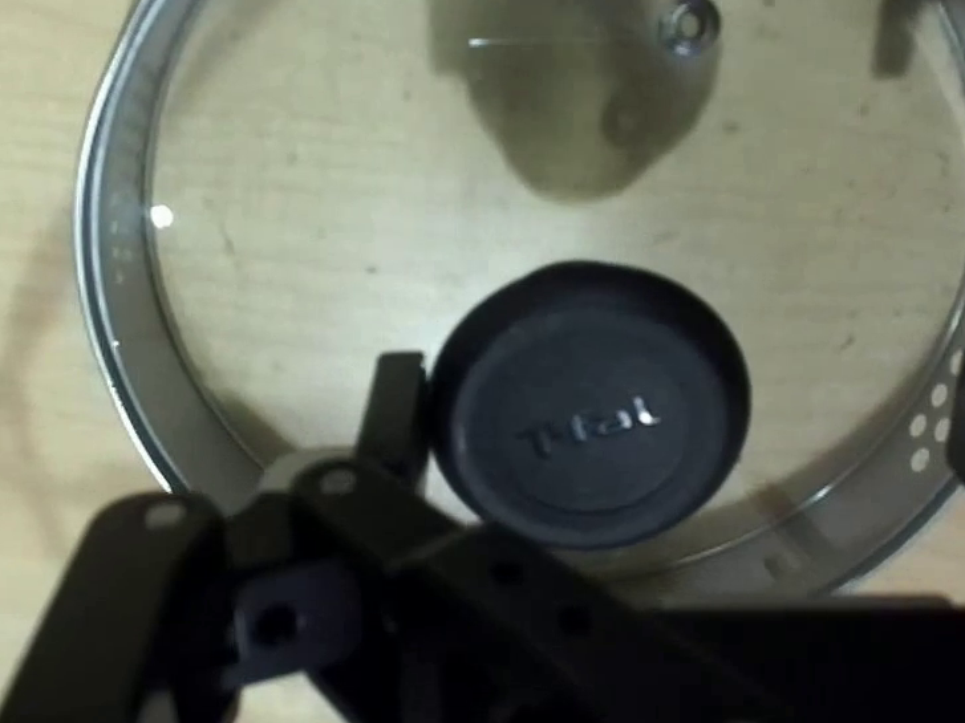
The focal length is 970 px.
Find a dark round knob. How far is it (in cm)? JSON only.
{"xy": [590, 369], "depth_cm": 15.0}
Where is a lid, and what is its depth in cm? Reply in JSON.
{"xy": [530, 41], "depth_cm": 21.3}
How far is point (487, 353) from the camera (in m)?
0.149
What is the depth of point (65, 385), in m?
0.247
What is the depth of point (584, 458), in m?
0.155
